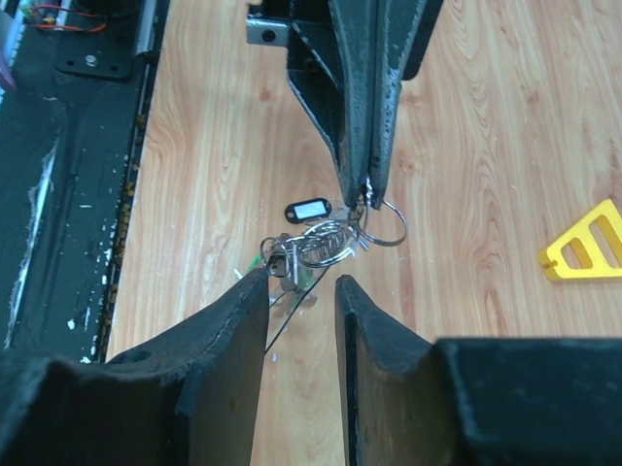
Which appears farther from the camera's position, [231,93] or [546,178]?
[546,178]

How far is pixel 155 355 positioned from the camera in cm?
7.9

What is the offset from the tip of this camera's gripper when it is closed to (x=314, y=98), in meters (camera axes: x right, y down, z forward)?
(0.005, -0.073, 0.023)

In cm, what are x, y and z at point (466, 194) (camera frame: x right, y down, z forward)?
(17.5, -4.3, 46.7)

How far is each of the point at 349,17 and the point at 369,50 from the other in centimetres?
1.2

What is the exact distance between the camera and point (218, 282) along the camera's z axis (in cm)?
37.9

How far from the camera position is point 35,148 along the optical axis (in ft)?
1.26

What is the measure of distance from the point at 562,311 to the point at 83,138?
0.52 metres

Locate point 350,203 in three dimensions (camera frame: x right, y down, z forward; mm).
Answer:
(13, -10, 138)

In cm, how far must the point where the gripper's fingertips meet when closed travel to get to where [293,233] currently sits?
26.1

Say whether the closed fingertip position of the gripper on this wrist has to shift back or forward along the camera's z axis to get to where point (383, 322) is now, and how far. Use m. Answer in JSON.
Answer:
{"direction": "back", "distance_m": 0.053}

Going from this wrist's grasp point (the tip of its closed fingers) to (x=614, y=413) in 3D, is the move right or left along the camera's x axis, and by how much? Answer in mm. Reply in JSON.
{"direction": "right", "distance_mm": 26}

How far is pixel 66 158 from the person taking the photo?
1.271ft

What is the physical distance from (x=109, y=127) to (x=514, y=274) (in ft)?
1.45

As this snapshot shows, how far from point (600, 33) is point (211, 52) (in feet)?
1.90

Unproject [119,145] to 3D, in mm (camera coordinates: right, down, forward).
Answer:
(-186, -85, 404)

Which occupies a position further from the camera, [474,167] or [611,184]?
[611,184]

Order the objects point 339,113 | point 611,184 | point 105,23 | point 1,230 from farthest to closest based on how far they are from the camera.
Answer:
point 611,184
point 105,23
point 1,230
point 339,113

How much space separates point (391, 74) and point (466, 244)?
1.150 feet

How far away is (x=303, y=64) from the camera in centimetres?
17.6

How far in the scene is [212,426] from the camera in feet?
0.26

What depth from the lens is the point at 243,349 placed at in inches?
4.28

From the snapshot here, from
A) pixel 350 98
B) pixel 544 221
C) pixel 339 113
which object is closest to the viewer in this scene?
pixel 350 98

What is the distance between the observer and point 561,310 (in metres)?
0.44

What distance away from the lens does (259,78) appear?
1.520 feet

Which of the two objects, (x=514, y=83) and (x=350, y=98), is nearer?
(x=350, y=98)

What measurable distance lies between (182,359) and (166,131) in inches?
15.17
